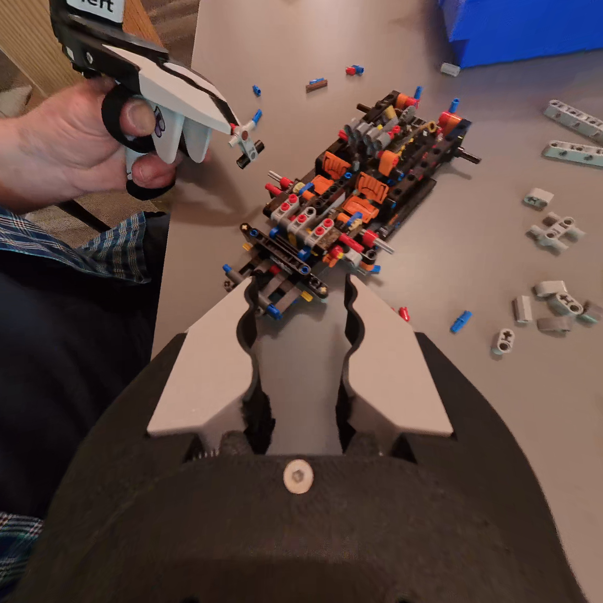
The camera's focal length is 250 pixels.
Prompt: Find the difference in distance from the camera, point (x=445, y=134) versus point (x=398, y=442).
Options: 0.132 metres | 0.334 metres | 0.210 metres | 0.083 metres
Response: 0.132 metres

Prompt: In this picture, how far from the camera is point (x=44, y=544)?
Options: 0.013 metres | 0.007 metres | 0.044 metres | 0.024 metres
Response: 0.044 metres

Prompt: Point (x=445, y=134) is how far from point (x=398, y=442)?
Options: 0.106 metres | 0.155 metres | 0.228 metres
Response: 0.228 metres

Prompt: Find the distance between point (x=51, y=444) and the camera.
Options: 0.353 metres | 0.162 metres
Response: 0.162 metres

Prompt: Assess if point (x=541, y=127) is at a larger distance from the camera than point (x=313, y=382).
Options: Yes | No
Response: Yes

